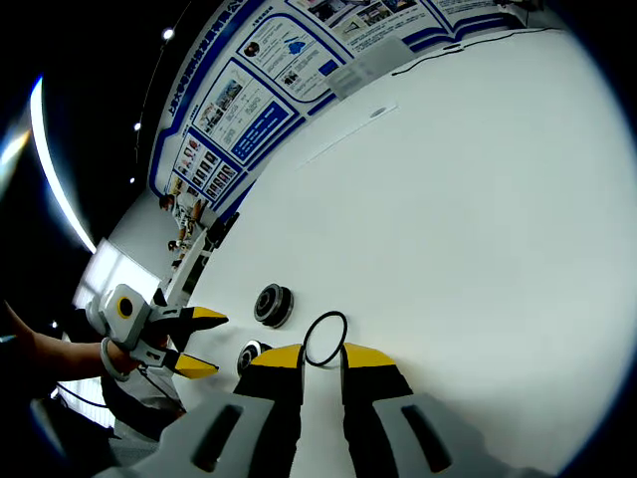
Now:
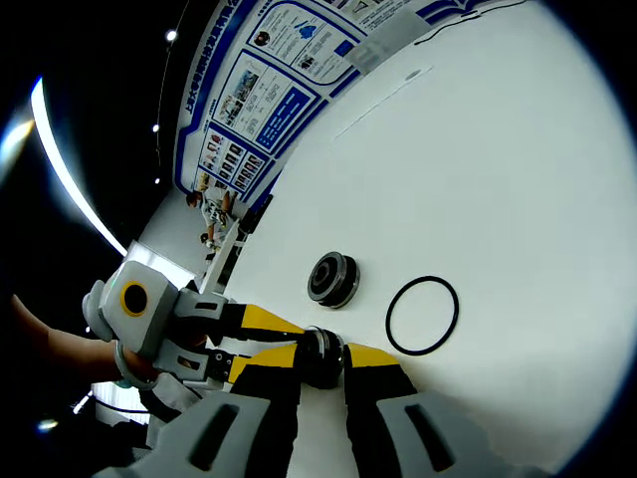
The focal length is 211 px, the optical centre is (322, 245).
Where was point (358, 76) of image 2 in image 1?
[336, 98]
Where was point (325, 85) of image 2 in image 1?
[305, 102]
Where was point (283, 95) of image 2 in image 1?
[263, 108]
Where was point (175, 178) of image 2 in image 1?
[150, 180]
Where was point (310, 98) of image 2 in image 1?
[288, 114]
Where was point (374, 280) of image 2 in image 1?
[304, 307]
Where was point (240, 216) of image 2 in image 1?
[208, 225]
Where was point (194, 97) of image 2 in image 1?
[178, 99]
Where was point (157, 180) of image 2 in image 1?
[132, 180]
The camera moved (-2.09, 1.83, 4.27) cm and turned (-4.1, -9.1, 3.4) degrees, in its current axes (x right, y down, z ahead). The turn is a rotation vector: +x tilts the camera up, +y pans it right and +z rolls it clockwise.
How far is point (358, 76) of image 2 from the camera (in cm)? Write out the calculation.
Same point in image 1: (336, 98)
Lens distortion: too large to triangulate
Depth ≈ 151.1 cm
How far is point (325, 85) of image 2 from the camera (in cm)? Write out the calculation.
Same point in image 1: (305, 102)
Lens distortion: too large to triangulate
Depth ≈ 166.4 cm
